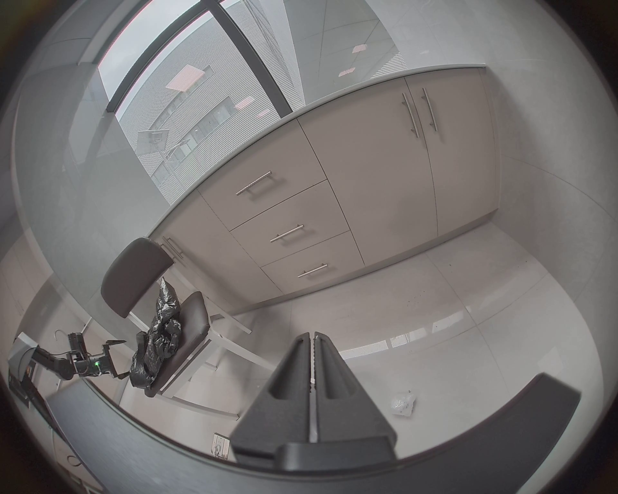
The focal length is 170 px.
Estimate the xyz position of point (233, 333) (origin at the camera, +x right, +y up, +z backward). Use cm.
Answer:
(-51.6, -56.9, -97.3)

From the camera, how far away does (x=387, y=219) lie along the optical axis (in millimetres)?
604

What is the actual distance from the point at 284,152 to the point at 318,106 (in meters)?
0.173

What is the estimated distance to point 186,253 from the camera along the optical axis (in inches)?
28.09

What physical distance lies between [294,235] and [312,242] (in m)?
0.079

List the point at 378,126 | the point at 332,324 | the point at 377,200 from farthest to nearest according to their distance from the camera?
the point at 332,324 > the point at 377,200 > the point at 378,126

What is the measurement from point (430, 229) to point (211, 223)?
3.037ft

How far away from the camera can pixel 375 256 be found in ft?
2.338

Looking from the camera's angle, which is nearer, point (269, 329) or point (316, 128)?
point (316, 128)

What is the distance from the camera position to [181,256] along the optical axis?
0.719m

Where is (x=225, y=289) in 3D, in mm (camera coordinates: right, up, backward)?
(-483, -237, -865)

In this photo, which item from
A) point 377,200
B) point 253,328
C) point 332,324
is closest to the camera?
point 377,200

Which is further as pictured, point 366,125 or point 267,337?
point 267,337

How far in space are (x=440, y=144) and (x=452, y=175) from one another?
0.448 ft

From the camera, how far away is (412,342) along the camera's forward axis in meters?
0.501

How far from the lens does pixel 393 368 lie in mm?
464

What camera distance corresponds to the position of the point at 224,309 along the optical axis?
0.987 m

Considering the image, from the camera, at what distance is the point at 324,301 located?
2.816 ft

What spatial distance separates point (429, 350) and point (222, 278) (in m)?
0.970

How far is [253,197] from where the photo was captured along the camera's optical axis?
1.829ft

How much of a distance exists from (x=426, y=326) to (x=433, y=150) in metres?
0.633

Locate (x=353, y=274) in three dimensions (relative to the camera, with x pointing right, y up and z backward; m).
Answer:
(0.225, -0.141, -0.854)

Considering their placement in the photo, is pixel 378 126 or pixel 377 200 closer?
pixel 378 126
